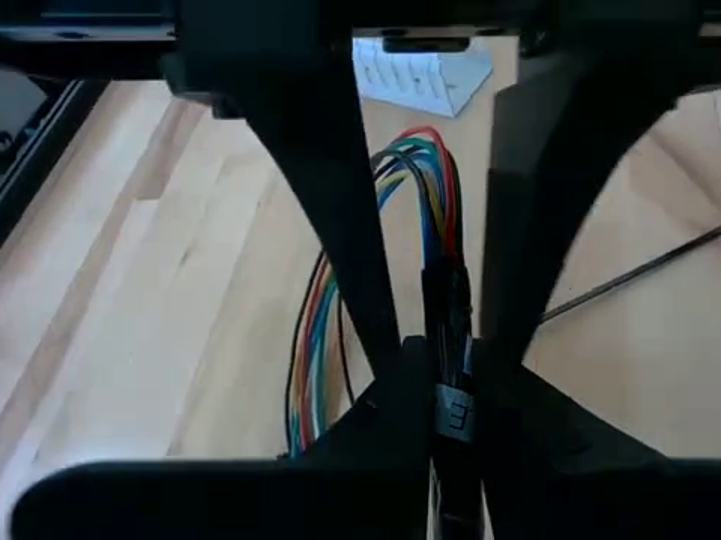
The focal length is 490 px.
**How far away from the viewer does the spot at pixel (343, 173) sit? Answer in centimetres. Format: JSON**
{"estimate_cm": 9.1}

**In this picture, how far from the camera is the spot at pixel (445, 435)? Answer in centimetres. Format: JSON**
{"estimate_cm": 9.0}

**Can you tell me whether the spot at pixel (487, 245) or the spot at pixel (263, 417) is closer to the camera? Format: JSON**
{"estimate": "spot at pixel (487, 245)"}

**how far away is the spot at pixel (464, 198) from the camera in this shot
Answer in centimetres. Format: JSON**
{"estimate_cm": 27.6}

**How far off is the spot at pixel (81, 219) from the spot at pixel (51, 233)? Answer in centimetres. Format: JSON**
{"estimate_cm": 2.9}

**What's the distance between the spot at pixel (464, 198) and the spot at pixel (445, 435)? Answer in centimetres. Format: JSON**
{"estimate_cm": 20.4}

